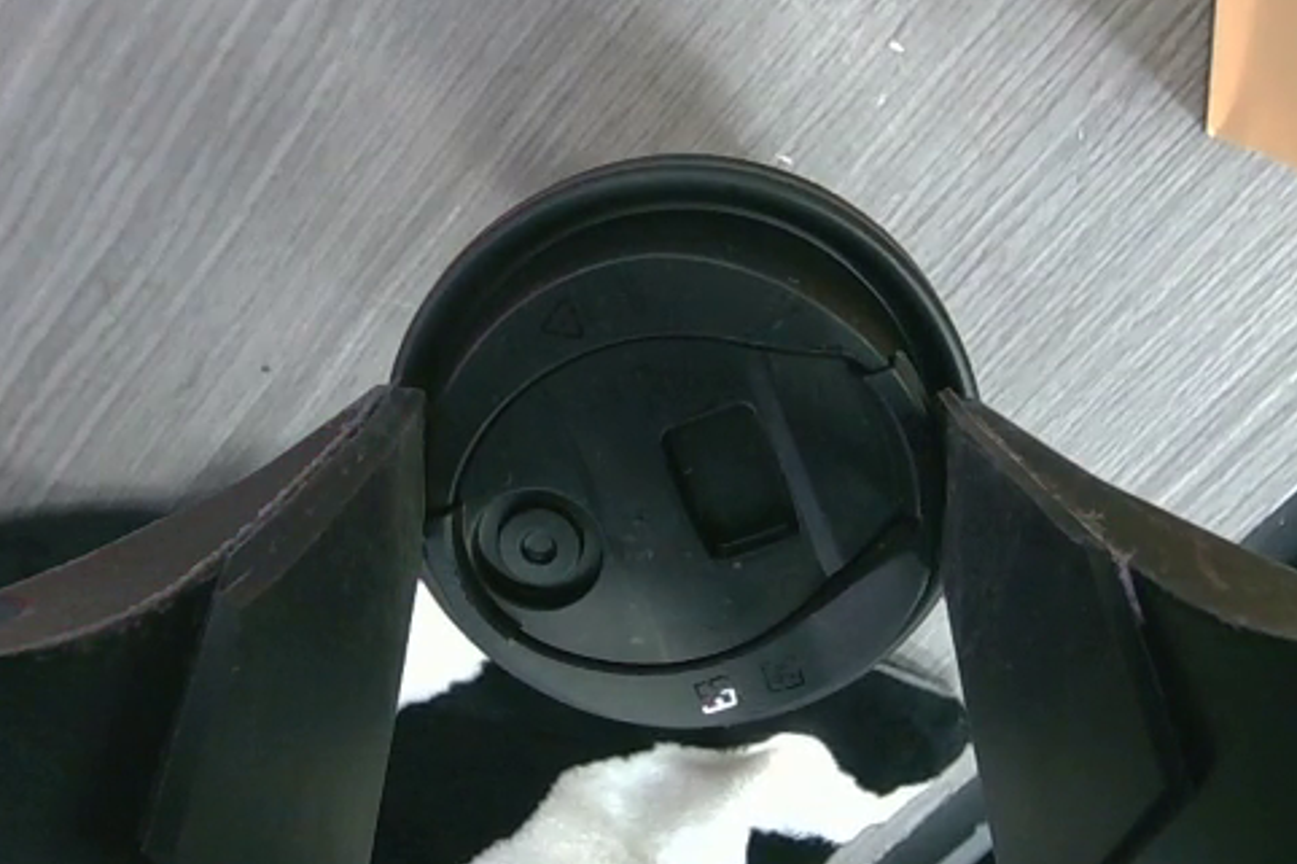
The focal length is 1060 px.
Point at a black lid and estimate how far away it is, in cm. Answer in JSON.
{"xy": [682, 367], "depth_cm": 13.8}
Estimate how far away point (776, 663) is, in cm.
15.1
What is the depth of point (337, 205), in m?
0.234
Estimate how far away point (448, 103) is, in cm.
22.8
